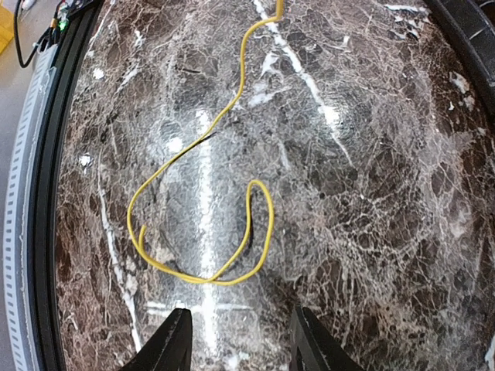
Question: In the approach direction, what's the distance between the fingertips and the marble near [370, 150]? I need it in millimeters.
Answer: 67 mm.

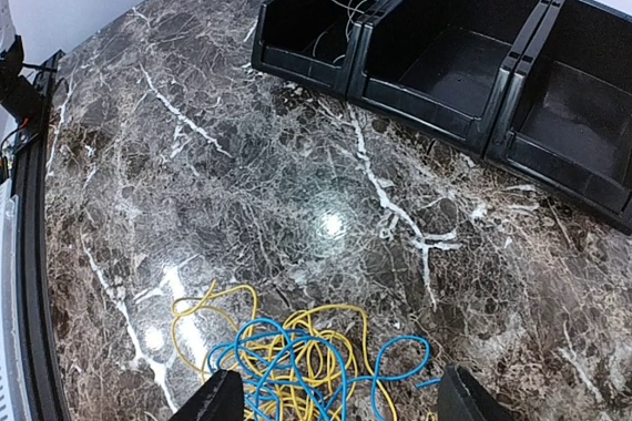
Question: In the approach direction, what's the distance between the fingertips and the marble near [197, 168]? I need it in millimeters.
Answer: 255 mm.

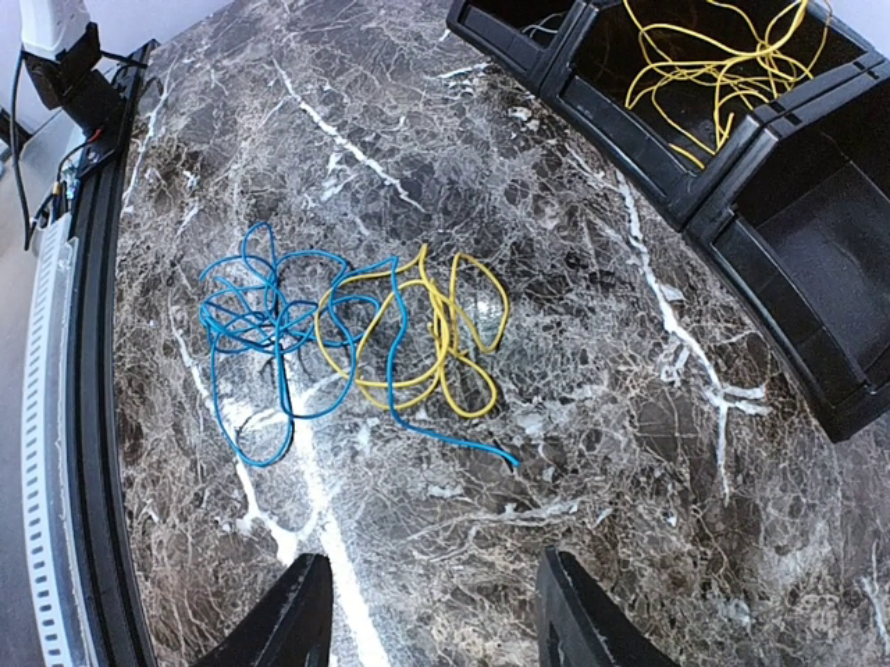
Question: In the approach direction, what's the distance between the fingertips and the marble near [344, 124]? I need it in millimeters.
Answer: 296 mm.

